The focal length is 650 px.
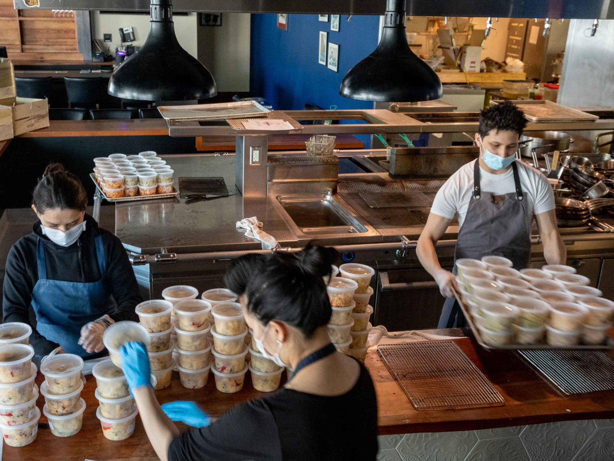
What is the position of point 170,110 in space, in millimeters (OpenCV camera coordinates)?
(-876, -768, 4183)

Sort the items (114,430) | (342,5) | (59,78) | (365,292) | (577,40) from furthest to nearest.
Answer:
(59,78), (577,40), (342,5), (365,292), (114,430)

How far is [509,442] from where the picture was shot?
241cm

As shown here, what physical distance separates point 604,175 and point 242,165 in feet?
8.25

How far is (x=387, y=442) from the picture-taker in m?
2.25

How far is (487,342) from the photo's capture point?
2.31 metres

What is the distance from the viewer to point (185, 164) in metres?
5.33

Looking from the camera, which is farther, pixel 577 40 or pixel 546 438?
pixel 577 40

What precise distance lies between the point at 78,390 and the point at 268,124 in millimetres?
2613

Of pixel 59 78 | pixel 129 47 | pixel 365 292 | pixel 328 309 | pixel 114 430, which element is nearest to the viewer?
pixel 328 309

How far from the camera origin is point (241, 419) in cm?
152

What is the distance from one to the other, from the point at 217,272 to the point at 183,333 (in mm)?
1679

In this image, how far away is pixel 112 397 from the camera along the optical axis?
187 centimetres

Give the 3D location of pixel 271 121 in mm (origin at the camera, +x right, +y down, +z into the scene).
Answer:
(-230, -701, 4253)

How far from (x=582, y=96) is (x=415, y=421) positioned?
5022mm

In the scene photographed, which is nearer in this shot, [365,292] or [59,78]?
[365,292]

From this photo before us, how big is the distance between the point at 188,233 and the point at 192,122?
0.71 m

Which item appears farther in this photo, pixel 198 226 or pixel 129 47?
pixel 129 47

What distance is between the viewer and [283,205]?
4.39 metres

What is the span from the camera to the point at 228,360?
6.91ft

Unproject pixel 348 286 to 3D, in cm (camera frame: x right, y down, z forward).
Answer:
(14, 19, 219)

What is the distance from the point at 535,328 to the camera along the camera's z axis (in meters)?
2.28

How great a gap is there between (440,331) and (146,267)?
1739 mm
